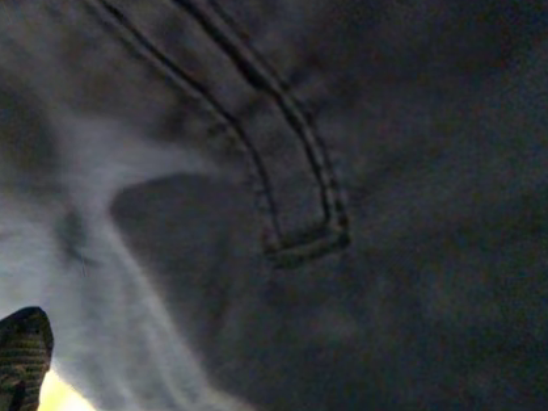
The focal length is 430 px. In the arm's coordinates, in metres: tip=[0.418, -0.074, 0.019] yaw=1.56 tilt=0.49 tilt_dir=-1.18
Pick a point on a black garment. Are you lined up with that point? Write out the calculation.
Black garment: pixel (289, 152)
Going straight down, the gripper lands at: (303, 231)
Error right in the image ≈ -0.007 m
Error up in the image ≈ 0.023 m
Image right, in the arm's axes = (cos(yaw), sin(yaw)) = (cos(1.56), sin(1.56)) = (0.011, 1.000)
Image up, in the arm's axes = (-sin(yaw), cos(yaw)) = (-1.000, 0.011)
Move = error right × image right + error up × image up = -0.007 × (0.011, 1.000) + 0.023 × (-1.000, 0.011) = (-0.023, -0.007) m
New position = tip + move = (0.418, -0.074) + (-0.023, -0.007) = (0.395, -0.081) m
Length of the move = √((-0.023)² + (-0.007)²) = 0.024 m
Lined up (within 0.02 m)? 0.024 ≥ 0.02, so no
